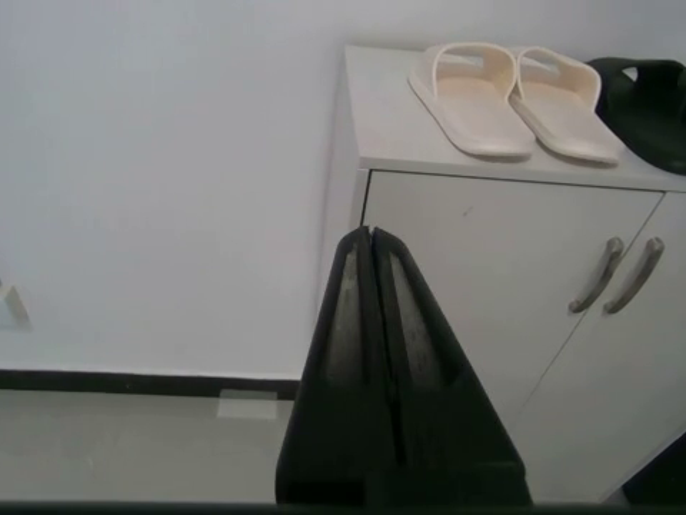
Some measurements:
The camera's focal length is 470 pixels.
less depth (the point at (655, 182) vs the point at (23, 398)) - The point at (655, 182)
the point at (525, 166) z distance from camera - 0.303 m
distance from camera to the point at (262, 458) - 0.752 m
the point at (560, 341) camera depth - 0.418 m
